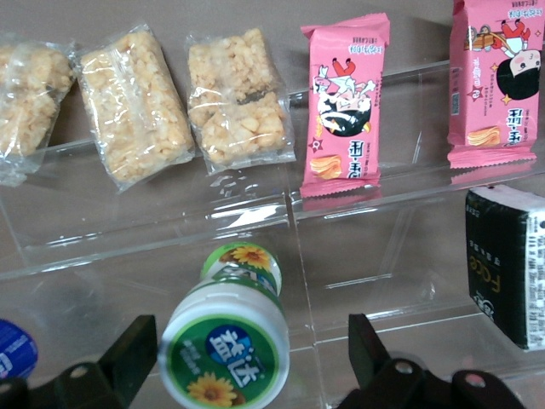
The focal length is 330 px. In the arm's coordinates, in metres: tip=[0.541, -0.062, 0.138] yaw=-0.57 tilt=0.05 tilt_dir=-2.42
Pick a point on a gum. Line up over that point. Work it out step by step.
Gum: at (226, 354)
Spot straight below the gripper: (255, 317)
Gap right in the picture ~ -0.010 m
Gap up in the picture ~ -0.004 m
Picture right, in the arm's axes = (cos(yaw), sin(yaw)) = (cos(-0.57), sin(-0.57)) = (0.842, -0.540)
Picture up, in the arm's axes = (-sin(yaw), cos(yaw)) = (0.540, 0.842)
Move = gap right * picture right + gap up * picture up = -0.010 * (0.842, -0.540) + (-0.004) * (0.540, 0.842) = (-0.011, 0.002) m
Target = tip + move = (0.541, -0.062) + (-0.011, 0.002) = (0.530, -0.060) m
Length of the move = sqrt((-0.011)**2 + 0.002**2) = 0.011 m
Already lined up (within 0.02 m)? 0.011 < 0.02, so yes
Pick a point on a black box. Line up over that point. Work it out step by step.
Black box: at (506, 265)
Spot straight below the gripper: (255, 317)
Gap right in the picture ~ 0.126 m
Gap up in the picture ~ 0.018 m
Picture right, in the arm's axes = (cos(yaw), sin(yaw)) = (cos(-0.57), sin(-0.57)) = (0.842, -0.540)
Picture up, in the arm's axes = (-sin(yaw), cos(yaw)) = (0.540, 0.842)
Move = gap right * picture right + gap up * picture up = 0.126 * (0.842, -0.540) + 0.018 * (0.540, 0.842) = (0.116, -0.053) m
Target = tip + move = (0.541, -0.062) + (0.116, -0.053) = (0.657, -0.115) m
Length of the move = sqrt(0.116**2 + (-0.053)**2) = 0.128 m
Already lined up (within 0.02 m)? 0.128 >= 0.02, so no
